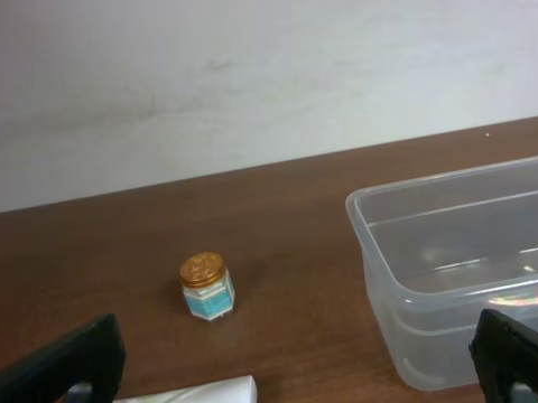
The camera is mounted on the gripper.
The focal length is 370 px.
Query: what sideways move puts the gripper in line with the gold-lidded jar? (in centimetres) Just the number. Positive means right.
Result: -8.1
Query: Determine the axial distance between the fingertips and the gold-lidded jar. (in centimetres) Just the number.
Result: 17.9
